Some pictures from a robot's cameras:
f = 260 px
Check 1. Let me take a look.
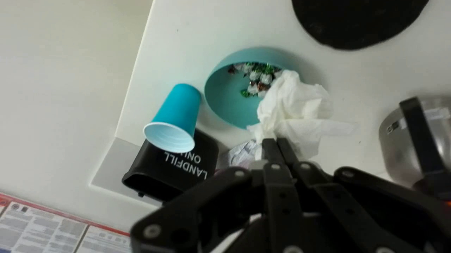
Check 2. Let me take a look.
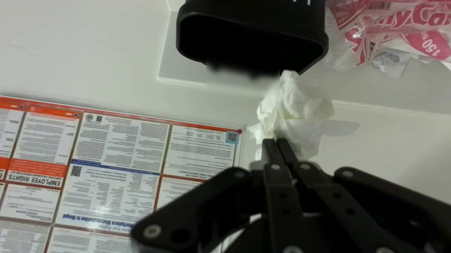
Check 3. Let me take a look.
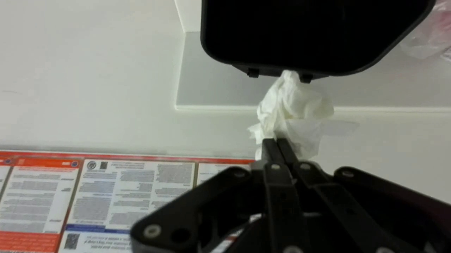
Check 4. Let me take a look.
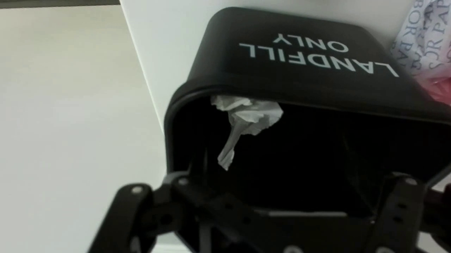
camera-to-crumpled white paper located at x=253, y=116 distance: 6.5 inches
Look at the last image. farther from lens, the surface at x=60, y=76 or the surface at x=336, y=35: The surface at x=60, y=76
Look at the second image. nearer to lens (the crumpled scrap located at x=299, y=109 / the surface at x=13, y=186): The crumpled scrap located at x=299, y=109
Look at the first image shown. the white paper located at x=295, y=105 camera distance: 6.7 inches
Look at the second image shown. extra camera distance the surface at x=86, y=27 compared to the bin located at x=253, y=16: 10.9 inches
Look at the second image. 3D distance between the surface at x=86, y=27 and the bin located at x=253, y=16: 17.9 inches
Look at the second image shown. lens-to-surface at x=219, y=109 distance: 23.1 inches
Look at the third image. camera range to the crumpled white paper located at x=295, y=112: 6.7 inches
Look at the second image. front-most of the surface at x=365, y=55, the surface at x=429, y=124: The surface at x=365, y=55
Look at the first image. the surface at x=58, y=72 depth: 30.3 inches
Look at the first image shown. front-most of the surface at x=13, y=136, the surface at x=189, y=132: The surface at x=189, y=132
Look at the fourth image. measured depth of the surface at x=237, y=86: 5.7 inches
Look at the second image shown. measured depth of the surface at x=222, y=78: 22.8 inches
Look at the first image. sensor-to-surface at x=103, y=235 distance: 28.1 inches
